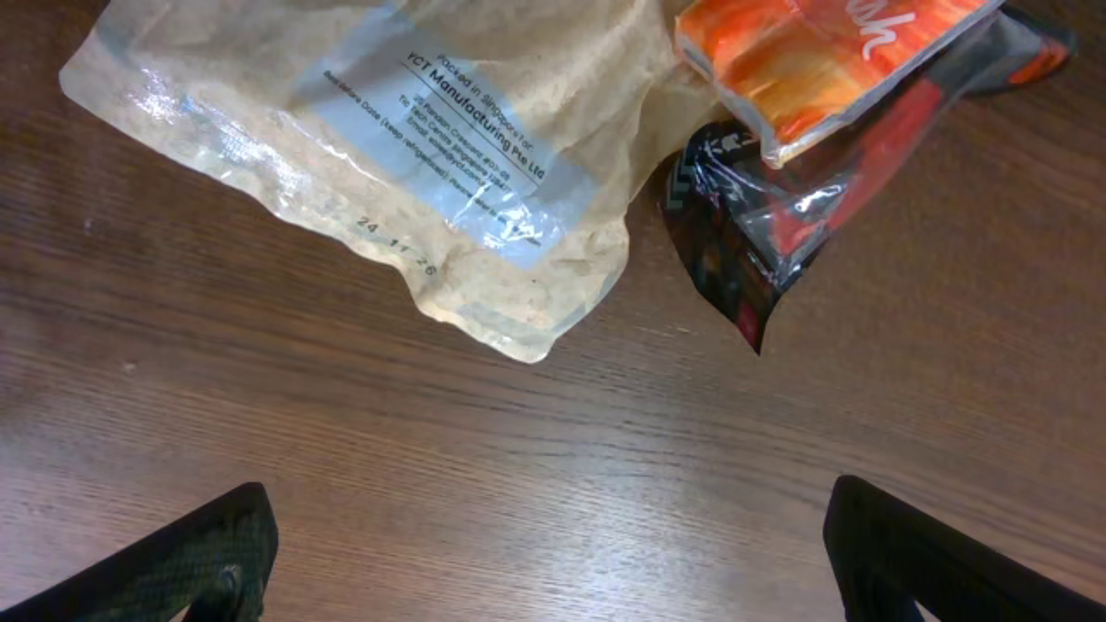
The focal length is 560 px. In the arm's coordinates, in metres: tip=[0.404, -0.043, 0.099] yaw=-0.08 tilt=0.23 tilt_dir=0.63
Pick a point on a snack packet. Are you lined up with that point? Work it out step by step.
Snack packet: at (446, 130)
Spot straight below the gripper: (502, 330)
Gap right in the image: about -0.015 m
Gap up in the image: about 0.062 m
Image right, in the arm's axes = (cos(yaw), sin(yaw)) = (cos(-0.08), sin(-0.08)) = (0.997, -0.080)
Image up, in the arm's axes = (-sin(yaw), cos(yaw)) = (0.080, 0.997)
Move = gap right * image right + gap up * image up = -0.015 * (0.997, -0.080) + 0.062 * (0.080, 0.997) = (-0.010, 0.063) m
Target = tip + move = (0.404, -0.043) + (-0.010, 0.063) = (0.394, 0.020) m
Distance to move = sqrt((-0.010)^2 + 0.063^2) = 0.064 m
Lined up (within 0.02 m)? 0.064 >= 0.02, so no
